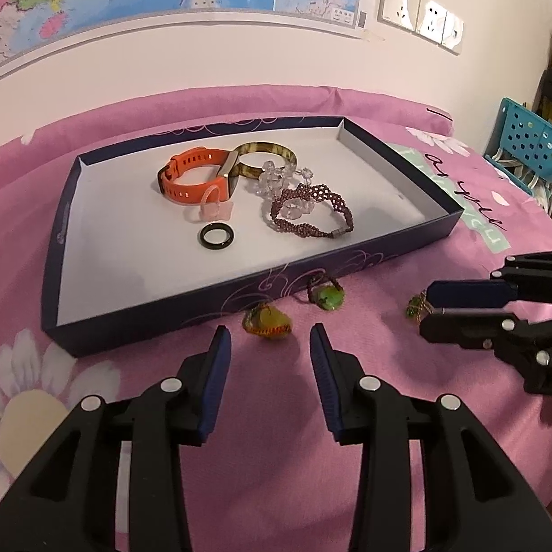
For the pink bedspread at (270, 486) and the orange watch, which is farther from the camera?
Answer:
orange watch
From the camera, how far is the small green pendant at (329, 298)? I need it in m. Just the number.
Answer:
0.15
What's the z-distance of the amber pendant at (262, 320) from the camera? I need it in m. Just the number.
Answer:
0.13
